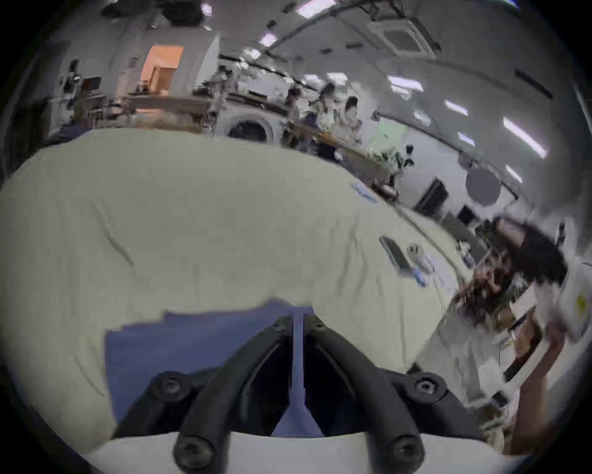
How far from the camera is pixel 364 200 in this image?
792 mm

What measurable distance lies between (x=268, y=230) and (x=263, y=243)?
0.043 metres

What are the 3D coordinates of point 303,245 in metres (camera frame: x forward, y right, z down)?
(0.354, 0.015, 0.017)

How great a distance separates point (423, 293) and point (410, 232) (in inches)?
16.63

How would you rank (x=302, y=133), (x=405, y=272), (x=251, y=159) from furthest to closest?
(x=302, y=133)
(x=251, y=159)
(x=405, y=272)

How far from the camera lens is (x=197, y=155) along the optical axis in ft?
1.693

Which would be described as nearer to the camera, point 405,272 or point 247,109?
point 405,272

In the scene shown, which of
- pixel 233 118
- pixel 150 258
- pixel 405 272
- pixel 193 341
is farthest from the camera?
pixel 233 118

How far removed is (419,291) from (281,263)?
399 millimetres

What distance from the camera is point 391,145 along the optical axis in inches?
162.84

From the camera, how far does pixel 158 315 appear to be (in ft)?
0.489

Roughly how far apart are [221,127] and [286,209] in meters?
1.222

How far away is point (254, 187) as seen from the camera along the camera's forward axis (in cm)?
46.8

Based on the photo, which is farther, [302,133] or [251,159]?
[302,133]

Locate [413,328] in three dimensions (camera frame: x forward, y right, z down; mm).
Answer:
(289, 250, 194)

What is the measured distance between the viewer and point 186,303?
0.177 m

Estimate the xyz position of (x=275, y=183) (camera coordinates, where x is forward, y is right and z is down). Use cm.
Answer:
(54.1, -6.6, -17.2)

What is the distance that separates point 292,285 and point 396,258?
1.235 feet

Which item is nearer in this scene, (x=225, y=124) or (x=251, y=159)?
(x=251, y=159)

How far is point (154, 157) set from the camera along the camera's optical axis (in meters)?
0.395

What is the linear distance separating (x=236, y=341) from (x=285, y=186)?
18.74 inches

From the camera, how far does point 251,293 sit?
9.06 inches

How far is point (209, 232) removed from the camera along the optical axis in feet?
0.912
